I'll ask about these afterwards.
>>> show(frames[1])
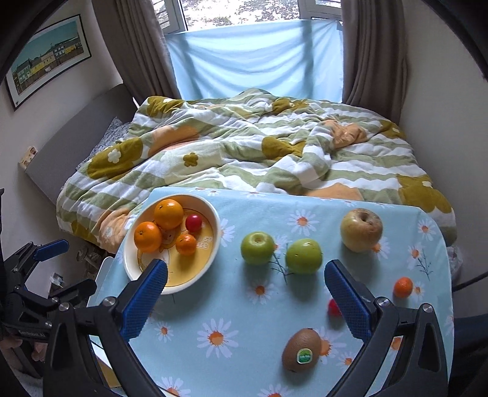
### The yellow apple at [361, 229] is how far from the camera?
231 mm

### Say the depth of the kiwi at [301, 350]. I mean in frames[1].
173 mm

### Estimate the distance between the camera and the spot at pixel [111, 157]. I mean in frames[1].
737 mm

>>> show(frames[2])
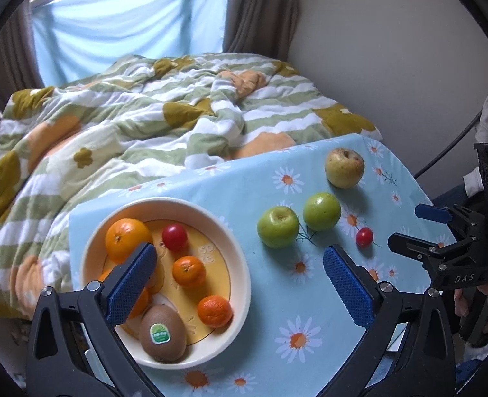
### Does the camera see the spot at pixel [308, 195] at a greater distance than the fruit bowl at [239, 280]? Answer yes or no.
yes

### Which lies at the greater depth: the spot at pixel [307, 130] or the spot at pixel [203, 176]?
the spot at pixel [307, 130]

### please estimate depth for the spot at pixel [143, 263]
92 mm

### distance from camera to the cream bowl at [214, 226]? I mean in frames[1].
322 mm

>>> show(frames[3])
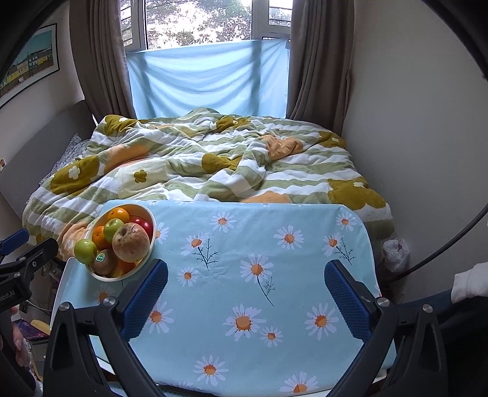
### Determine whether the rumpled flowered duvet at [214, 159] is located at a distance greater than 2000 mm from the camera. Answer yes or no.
no

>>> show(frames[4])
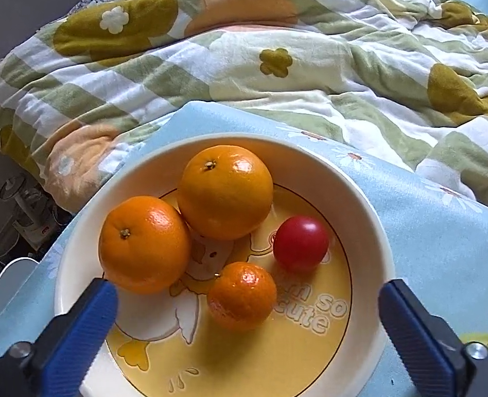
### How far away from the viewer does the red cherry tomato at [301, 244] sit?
169 mm

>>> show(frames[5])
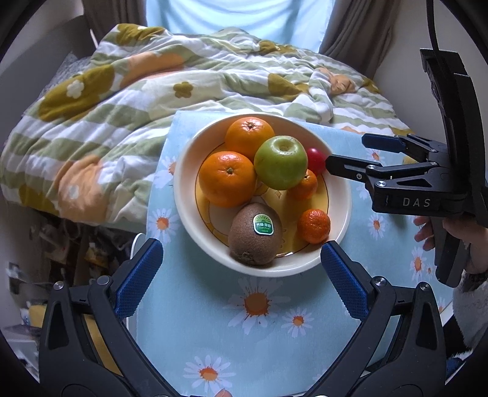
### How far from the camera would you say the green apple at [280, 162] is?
160 mm

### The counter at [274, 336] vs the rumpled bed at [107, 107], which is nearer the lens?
the counter

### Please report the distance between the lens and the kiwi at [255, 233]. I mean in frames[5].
150 mm

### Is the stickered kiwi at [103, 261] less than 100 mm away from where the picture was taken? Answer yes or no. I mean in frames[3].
no

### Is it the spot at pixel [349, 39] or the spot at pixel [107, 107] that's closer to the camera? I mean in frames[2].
the spot at pixel [107, 107]

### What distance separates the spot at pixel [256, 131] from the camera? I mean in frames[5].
195 mm

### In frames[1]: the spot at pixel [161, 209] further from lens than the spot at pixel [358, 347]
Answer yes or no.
yes

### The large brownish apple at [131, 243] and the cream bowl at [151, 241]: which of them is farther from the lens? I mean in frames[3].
the cream bowl

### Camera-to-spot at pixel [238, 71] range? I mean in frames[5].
612 mm

